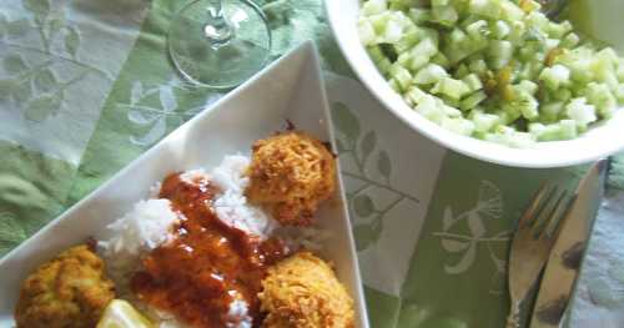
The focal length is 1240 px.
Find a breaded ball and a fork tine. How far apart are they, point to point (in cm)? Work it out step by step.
Breaded ball: at (291, 176), depth ≈ 80.7 cm
Fork tine: at (548, 212), depth ≈ 86.1 cm
Difference across the image ≈ 17.9 cm
Depth difference = 86.1 - 80.7 = 5.4 cm
Distance = sqrt(difference across the image^2 + depth difference^2) = sqrt(17.9^2 + 5.4^2) = 18.7 cm
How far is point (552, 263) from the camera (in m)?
0.846
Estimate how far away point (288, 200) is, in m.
0.813
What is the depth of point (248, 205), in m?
0.829
